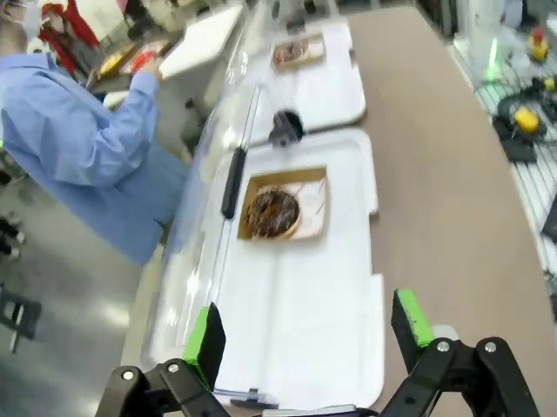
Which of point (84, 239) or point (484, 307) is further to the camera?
point (84, 239)

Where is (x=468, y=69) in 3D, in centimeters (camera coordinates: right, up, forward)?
(58.2, 43.6, 76.6)

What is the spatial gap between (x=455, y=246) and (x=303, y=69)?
1.888 ft

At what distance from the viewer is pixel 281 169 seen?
0.577 meters

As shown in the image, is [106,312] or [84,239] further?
[84,239]

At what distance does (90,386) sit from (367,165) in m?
1.949

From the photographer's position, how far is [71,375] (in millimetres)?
1533

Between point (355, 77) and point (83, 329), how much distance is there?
207.3cm

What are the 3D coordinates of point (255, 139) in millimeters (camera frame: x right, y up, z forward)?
(-46, 154, 647)

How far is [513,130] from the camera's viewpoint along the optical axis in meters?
0.585

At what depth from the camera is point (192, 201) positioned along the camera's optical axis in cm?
35.1

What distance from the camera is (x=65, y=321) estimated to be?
1.796 metres

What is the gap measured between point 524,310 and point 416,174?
0.279 m

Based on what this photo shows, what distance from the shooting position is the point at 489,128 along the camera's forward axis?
477 millimetres

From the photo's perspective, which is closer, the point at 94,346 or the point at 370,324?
the point at 370,324

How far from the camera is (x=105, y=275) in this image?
1871mm

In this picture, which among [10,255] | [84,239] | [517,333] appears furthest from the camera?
[10,255]

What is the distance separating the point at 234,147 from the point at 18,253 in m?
3.534

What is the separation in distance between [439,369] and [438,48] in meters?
0.809

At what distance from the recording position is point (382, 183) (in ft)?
1.643

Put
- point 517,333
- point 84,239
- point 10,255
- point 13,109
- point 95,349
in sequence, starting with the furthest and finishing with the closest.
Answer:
point 10,255, point 84,239, point 95,349, point 13,109, point 517,333

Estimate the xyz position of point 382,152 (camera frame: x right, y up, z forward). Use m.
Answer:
(0.187, 0.108, 0.535)

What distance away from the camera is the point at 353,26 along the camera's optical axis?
0.815 m
